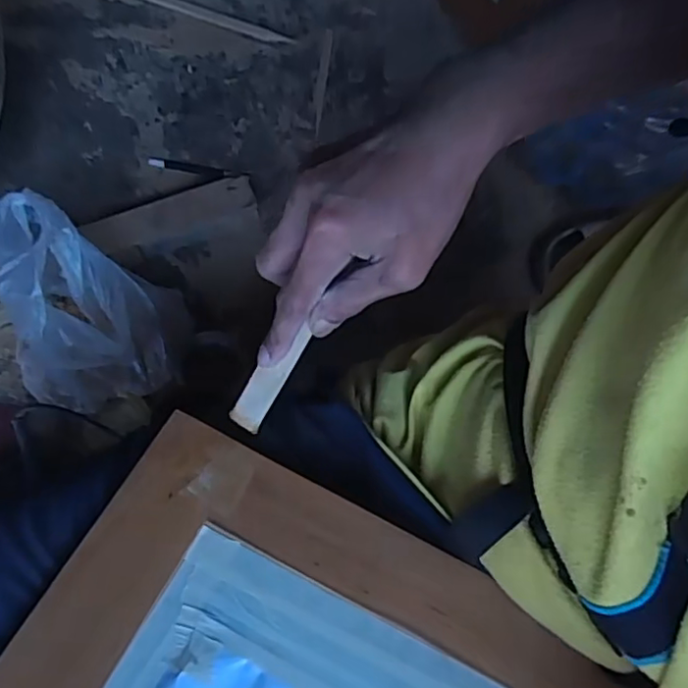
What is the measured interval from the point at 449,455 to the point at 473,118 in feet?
0.655

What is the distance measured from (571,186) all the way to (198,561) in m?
0.716

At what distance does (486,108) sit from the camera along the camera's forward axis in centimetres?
32.0

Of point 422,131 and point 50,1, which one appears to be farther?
point 50,1

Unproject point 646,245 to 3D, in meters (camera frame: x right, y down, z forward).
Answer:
(0.144, -0.044, 0.313)

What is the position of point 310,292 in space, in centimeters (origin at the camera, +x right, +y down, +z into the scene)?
(-2.0, -2.6, 33.7)

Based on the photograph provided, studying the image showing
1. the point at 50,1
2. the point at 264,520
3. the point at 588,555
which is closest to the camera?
the point at 588,555

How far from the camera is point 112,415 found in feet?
2.321

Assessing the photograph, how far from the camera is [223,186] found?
816 millimetres

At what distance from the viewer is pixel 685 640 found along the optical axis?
263 millimetres

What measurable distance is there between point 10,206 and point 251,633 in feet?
1.577

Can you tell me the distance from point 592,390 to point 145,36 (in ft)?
2.984

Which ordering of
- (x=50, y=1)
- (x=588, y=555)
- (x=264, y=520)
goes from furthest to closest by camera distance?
1. (x=50, y=1)
2. (x=264, y=520)
3. (x=588, y=555)

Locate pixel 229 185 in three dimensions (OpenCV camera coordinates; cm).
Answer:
(-15.7, -20.4, 81.8)

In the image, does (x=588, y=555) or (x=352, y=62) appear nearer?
(x=588, y=555)

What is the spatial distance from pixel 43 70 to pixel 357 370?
75.1cm

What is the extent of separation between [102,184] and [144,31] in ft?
0.869

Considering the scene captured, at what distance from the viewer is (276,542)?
1.129 ft

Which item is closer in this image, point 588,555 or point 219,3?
point 588,555

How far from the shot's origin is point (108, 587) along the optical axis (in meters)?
0.315

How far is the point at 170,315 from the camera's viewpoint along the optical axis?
2.400ft

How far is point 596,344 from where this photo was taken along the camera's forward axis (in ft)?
1.053

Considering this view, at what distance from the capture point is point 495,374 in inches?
15.71
